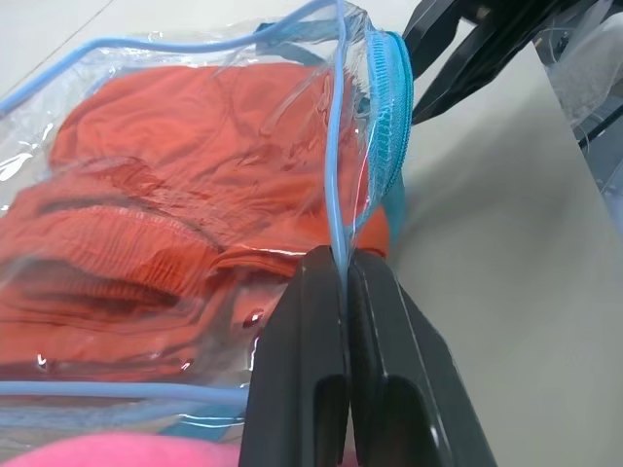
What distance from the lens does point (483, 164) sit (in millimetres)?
208

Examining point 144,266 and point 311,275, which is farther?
point 144,266

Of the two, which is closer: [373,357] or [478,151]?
[373,357]

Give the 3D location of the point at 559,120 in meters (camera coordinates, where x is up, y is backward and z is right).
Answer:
(0.071, -0.232, 0.151)

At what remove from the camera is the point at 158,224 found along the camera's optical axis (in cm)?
14.3

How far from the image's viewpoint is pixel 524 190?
0.196 metres

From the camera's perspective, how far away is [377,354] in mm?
61

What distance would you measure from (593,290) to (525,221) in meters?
0.042

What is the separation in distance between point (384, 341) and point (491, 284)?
121 mm

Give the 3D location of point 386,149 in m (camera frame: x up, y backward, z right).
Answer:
(0.025, -0.111, 0.022)

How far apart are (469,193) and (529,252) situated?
41 mm

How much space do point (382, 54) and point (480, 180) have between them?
4.15 inches

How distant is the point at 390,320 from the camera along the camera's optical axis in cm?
6.6

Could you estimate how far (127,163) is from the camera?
0.586 feet

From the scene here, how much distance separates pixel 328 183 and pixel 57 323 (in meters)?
0.107

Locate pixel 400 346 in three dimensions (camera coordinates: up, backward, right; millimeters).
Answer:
(-18, -62, 14)

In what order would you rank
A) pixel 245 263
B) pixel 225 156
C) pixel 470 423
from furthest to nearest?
pixel 225 156 → pixel 245 263 → pixel 470 423

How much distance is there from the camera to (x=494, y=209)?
0.190m

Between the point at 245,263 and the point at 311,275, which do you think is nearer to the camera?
the point at 311,275

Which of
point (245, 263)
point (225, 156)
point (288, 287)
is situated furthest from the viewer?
point (225, 156)

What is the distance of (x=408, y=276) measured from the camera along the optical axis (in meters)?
0.168

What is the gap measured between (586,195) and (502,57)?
83 mm

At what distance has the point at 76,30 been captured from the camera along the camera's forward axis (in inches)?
14.21
